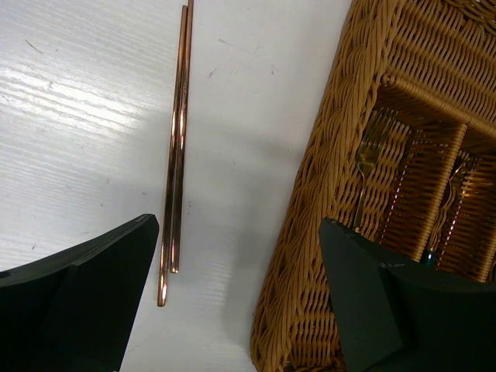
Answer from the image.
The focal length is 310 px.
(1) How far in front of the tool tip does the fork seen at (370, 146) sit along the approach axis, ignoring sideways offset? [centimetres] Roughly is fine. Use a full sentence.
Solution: The forward offset of the fork seen at (370, 146) from the gripper's fingertips along the tool axis is 12 cm.
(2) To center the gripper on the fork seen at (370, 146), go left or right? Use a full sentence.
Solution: To grasp the fork seen at (370, 146), the jaws have to slide right.
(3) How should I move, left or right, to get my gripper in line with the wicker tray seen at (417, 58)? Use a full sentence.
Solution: To line up with the wicker tray seen at (417, 58), the gripper must shift right.
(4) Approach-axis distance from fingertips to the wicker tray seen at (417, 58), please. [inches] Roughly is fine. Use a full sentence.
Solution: In the gripper's forward direction, the gap from the tips to the wicker tray seen at (417, 58) measures 7 in.
